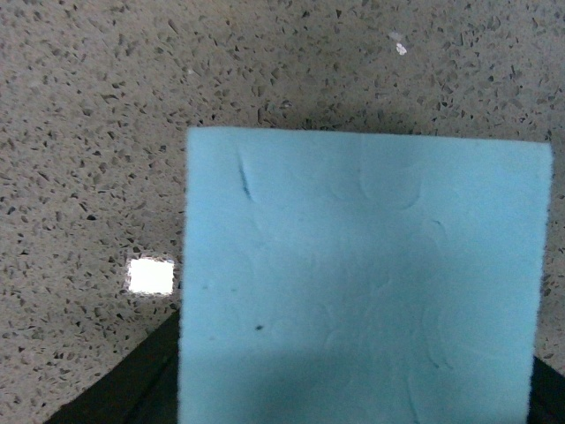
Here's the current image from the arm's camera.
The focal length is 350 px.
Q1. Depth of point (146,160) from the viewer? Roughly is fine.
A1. ~11 centimeters.

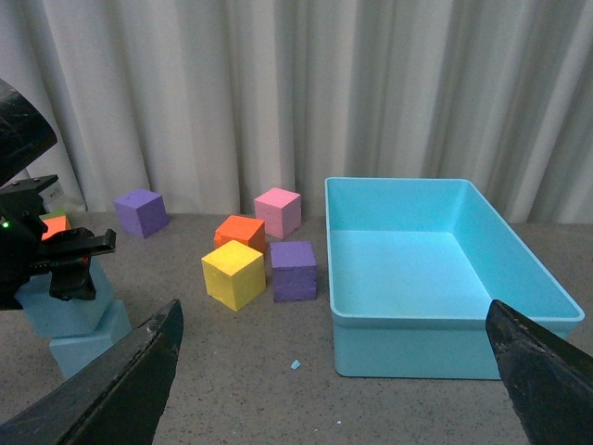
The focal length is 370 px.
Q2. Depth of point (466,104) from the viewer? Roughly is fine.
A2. ~66 centimeters.

